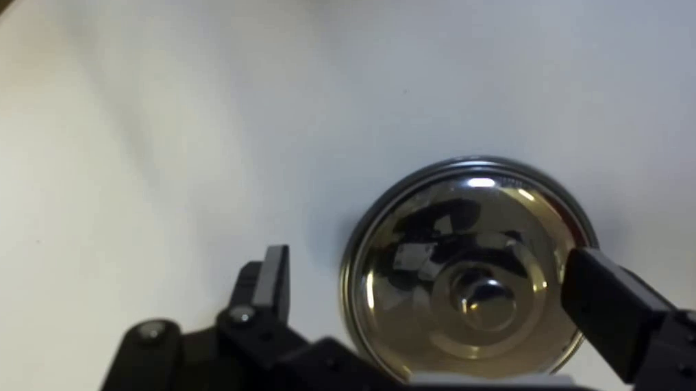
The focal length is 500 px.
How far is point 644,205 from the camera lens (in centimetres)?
18.0

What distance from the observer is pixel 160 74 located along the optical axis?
0.165m

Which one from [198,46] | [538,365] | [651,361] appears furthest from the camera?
[538,365]

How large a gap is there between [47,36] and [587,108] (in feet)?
0.591

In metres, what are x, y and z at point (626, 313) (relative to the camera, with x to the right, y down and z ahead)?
(0.072, 0.031, 0.131)

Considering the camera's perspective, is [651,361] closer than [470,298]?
Yes

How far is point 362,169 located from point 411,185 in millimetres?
18

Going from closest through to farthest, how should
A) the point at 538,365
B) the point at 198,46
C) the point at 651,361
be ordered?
the point at 651,361, the point at 198,46, the point at 538,365

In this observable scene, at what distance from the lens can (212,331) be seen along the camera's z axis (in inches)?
4.49

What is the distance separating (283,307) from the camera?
130 millimetres

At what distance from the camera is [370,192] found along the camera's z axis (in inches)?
6.89

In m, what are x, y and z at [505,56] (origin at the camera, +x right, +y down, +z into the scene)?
(0.052, -0.046, 0.170)

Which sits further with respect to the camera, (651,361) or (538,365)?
(538,365)

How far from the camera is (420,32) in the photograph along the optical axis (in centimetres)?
16.7

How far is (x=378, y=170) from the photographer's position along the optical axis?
0.571ft

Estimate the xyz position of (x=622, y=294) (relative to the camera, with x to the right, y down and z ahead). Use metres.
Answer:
(0.072, 0.026, 0.133)

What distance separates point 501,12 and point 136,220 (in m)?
0.141

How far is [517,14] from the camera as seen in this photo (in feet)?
0.549

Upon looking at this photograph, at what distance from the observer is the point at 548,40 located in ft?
0.555

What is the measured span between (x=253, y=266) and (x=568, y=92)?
0.392ft

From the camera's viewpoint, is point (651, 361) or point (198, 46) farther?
point (198, 46)

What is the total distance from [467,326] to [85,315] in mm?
137

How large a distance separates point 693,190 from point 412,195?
0.324 feet
